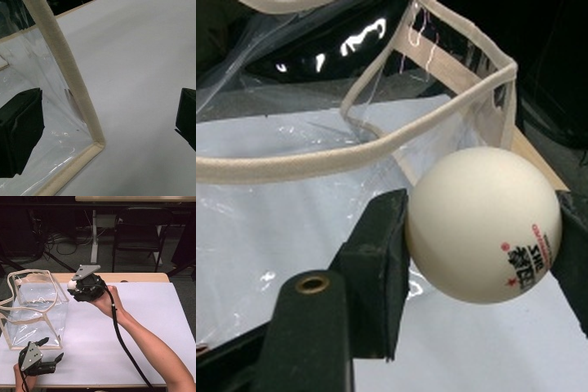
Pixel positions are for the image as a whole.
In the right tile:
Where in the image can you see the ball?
(484, 225)

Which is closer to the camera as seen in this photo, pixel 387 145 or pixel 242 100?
pixel 387 145

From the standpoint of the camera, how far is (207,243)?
34.9 cm

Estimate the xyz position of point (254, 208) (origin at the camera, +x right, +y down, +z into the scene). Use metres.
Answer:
(-0.127, 0.012, 0.378)

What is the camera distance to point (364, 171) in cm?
42.8

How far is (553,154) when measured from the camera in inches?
59.80

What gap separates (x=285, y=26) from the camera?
299 mm

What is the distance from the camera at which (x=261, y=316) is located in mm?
314

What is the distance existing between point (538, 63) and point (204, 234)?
4.661 feet

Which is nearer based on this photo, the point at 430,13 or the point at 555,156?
the point at 430,13

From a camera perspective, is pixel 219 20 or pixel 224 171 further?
pixel 219 20

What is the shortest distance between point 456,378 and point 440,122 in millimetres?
221

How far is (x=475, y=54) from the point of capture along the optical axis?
1.043ft

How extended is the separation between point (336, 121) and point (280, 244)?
175 millimetres

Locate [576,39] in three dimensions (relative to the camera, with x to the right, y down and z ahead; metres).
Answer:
(0.697, -0.596, 1.342)

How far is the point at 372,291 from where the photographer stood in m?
0.071

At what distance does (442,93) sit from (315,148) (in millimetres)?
211

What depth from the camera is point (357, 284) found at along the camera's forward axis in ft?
0.234
